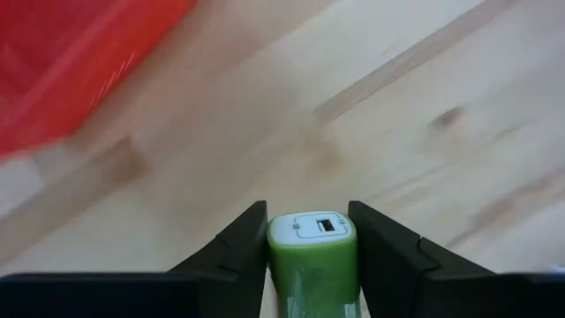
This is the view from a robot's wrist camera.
Question: Quick one: the spot at pixel <147, 147> or the spot at pixel <11, 125>, which is farther out from the camera?
Answer: the spot at pixel <147, 147>

Question: What is the distance between the spot at pixel <147, 147> and the spot at pixel <409, 265>, measured point to point in inches?
Answer: approx. 5.8 in

Question: How far is the spot at pixel <158, 71> from me, looking through this camera in inches?
Answer: approx. 6.2 in

Question: What depth does the camera see the spot at pixel <292, 171> at in inches?
Answer: approx. 6.6 in

Question: Along the viewing direction, how far away is the spot at pixel <257, 211> in inches?
Answer: approx. 3.7 in

